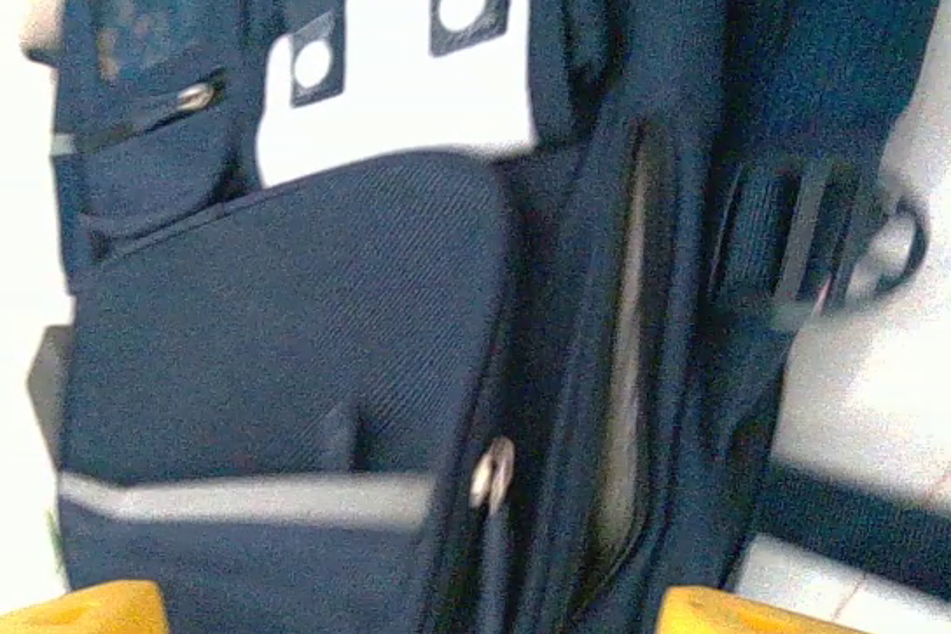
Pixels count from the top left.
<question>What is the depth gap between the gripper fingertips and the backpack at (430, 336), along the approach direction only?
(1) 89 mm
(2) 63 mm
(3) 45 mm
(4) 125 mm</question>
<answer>(1) 89 mm</answer>
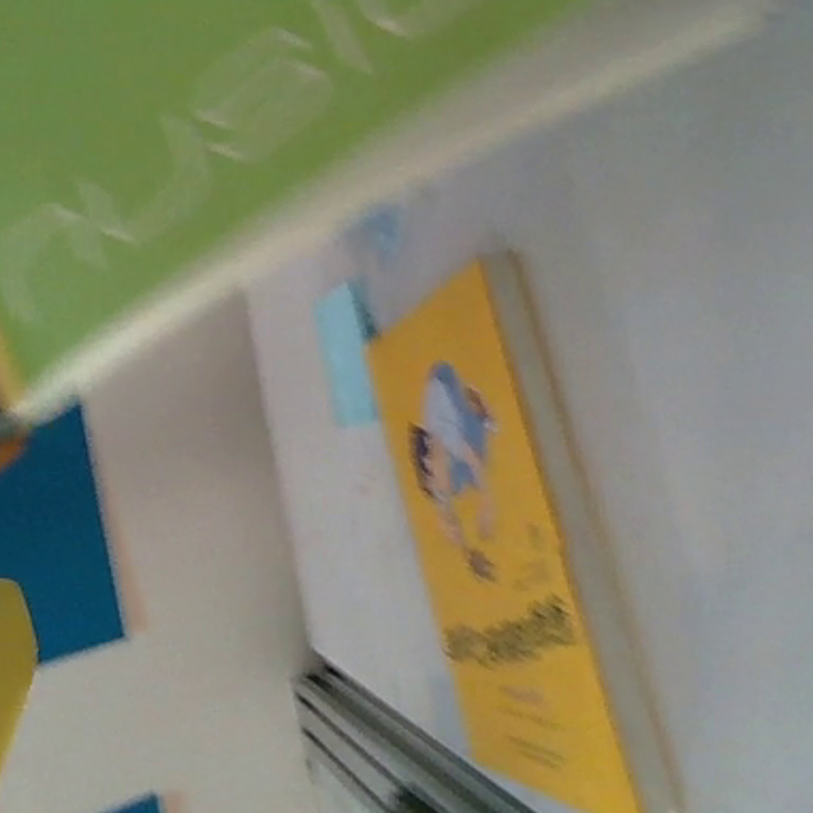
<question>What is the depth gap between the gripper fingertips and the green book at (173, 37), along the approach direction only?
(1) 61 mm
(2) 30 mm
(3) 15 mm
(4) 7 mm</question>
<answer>(1) 61 mm</answer>
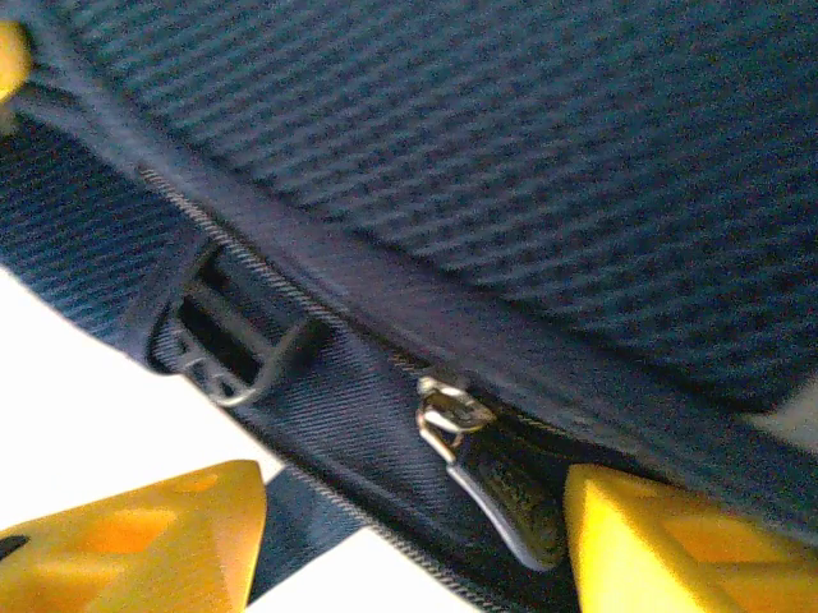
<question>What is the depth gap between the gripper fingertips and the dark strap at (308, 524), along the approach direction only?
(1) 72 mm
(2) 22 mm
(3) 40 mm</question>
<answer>(2) 22 mm</answer>
